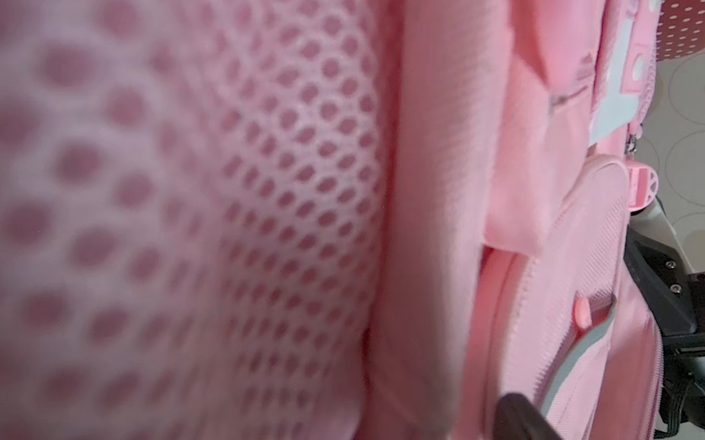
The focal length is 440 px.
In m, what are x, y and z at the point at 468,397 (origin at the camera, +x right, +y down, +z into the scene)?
(0.025, 0.035, 0.101)

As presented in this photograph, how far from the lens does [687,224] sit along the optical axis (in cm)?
66.1

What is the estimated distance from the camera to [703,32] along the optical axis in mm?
488

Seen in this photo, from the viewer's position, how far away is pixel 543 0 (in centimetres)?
6.3

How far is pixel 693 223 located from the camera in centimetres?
65.7

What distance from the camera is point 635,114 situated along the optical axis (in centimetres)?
20.3

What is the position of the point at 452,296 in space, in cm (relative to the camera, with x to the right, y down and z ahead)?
(1.7, 1.2, 8.0)

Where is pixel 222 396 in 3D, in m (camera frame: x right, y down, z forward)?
(-0.017, 0.022, 0.062)

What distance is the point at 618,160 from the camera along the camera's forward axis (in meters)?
0.182

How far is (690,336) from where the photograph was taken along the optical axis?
293 mm

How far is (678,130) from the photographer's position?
660mm

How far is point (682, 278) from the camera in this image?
12.45 inches
